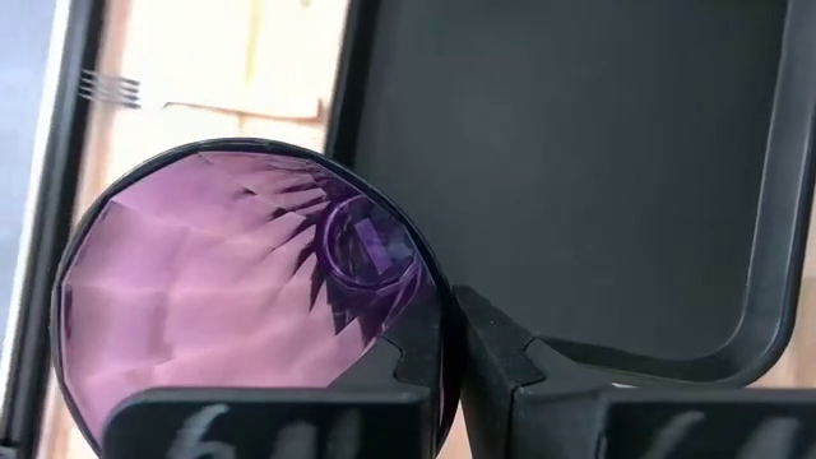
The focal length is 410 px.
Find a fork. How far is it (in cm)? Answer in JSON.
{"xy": [129, 93], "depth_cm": 35.1}
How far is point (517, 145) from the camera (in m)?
0.33
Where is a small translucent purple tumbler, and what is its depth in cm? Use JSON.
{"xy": [245, 268], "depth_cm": 11.4}
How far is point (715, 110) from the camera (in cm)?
31.7
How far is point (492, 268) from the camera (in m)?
0.33
